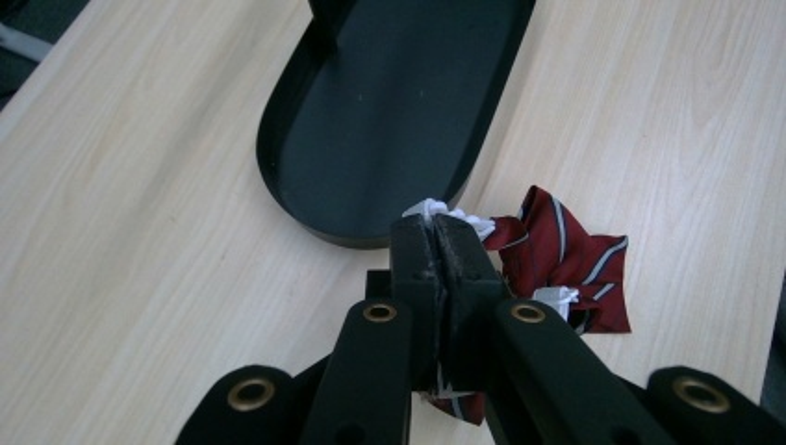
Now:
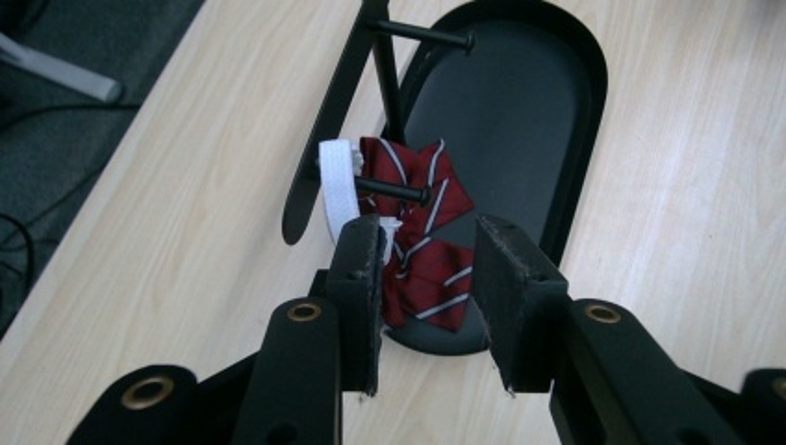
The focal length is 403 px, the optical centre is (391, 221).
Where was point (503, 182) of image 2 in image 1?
[434, 82]
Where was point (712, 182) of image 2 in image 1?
[648, 84]
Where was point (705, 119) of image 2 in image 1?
[643, 26]
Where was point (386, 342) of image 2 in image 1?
[301, 238]
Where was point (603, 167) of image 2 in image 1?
[538, 71]
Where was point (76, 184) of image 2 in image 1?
hidden
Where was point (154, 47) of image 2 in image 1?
hidden
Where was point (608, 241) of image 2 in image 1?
[540, 140]
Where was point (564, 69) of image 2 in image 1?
out of view
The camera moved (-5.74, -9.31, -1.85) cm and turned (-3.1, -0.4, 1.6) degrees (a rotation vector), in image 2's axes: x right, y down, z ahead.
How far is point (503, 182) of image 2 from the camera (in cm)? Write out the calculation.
Same point in image 1: (434, 82)
Lens distortion: small
Without the rotation = (434, 82) rotated by (3.1, 0.4, -1.6) degrees = (433, 56)
Parallax in y = 56 - 182 = -126 px
Pixels from centre = 56 - 221 = -165 px
Depth = (focal length * move down - pixels from centre * move ahead) / parallax = (403 * (-9.31) - (-165) * (-1.85)) / (-126) = (-3751.93 - 305.25) / (-126) = -4057.18 / (-126) = 32.2 cm
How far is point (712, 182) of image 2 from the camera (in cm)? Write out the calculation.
Same point in image 1: (648, 84)
Lens distortion: small
Without the rotation = (648, 84) rotated by (3.1, 0.4, -1.6) degrees = (653, 51)
Parallax in y = 51 - 182 = -131 px
Pixels from centre = 51 - 221 = -170 px
Depth = (focal length * move down - pixels from centre * move ahead) / parallax = (403 * (-9.31) - (-170) * (-1.85)) / (-131) = (-3751.93 - 314.5) / (-131) = -4066.43 / (-131) = 31.0 cm
